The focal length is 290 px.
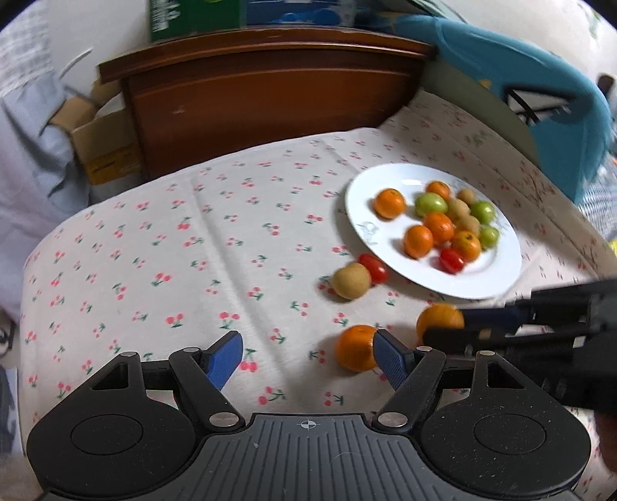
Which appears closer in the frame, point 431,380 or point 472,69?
point 431,380

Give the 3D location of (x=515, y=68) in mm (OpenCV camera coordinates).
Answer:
(266, -255, 231)

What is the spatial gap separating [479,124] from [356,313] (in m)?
0.328

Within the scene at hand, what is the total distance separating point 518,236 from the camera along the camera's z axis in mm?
293

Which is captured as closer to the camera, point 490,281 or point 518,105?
point 490,281

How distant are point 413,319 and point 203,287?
0.554 ft

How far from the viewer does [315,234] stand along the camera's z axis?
0.878 ft

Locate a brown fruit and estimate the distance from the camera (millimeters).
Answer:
[350,283], 209 millimeters

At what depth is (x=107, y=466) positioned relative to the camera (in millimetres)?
37

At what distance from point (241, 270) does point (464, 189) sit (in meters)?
0.264

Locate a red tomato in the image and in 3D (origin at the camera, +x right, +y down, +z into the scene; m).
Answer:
(373, 267), at (0.051, 0.001, 0.225)

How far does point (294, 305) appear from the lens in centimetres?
21.8

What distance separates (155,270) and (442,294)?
0.251 metres

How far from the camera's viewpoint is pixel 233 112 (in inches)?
13.49

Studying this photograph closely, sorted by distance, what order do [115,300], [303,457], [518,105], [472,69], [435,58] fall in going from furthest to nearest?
[435,58] > [472,69] > [518,105] > [115,300] > [303,457]

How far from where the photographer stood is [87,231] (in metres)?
0.249

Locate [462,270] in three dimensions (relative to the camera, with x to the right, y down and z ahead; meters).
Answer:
(0.137, 0.004, 0.231)

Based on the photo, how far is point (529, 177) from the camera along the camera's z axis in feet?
0.908

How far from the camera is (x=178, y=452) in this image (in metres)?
0.048
